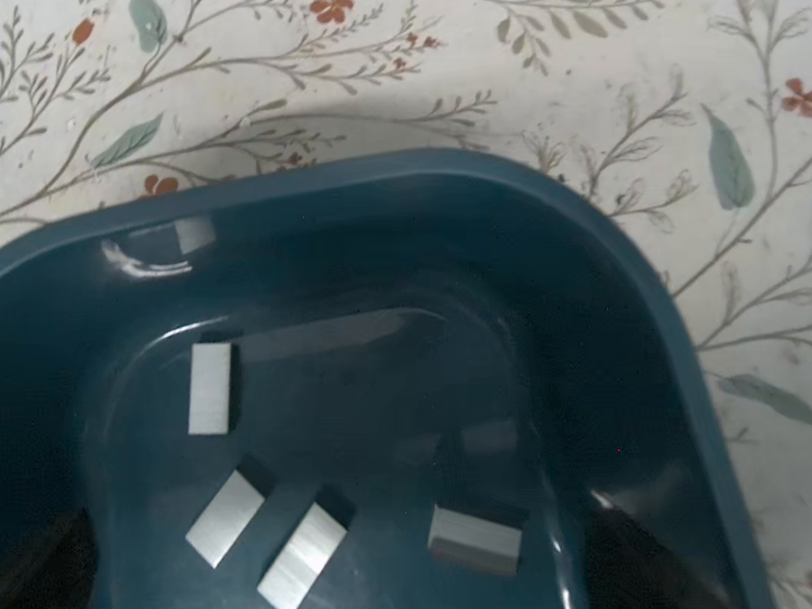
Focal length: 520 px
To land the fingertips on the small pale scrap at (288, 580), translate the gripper 1 centimetre to the left, 6 centimetres down and 3 centimetres forward.
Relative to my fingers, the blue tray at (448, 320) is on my right.
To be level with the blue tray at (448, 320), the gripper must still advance 7 centimetres.
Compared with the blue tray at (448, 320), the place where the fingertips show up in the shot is lower.
